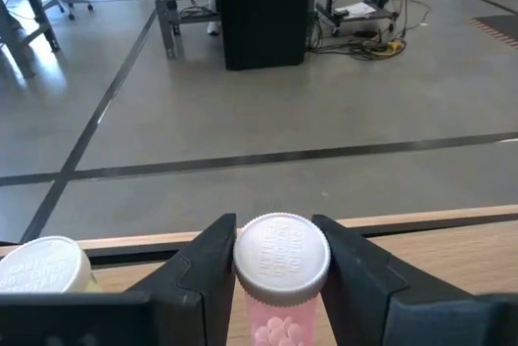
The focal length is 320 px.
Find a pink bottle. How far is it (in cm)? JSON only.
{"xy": [282, 263], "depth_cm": 8.0}
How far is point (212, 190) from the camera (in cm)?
145.9
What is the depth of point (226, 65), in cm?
234.5
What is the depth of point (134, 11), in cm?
366.9
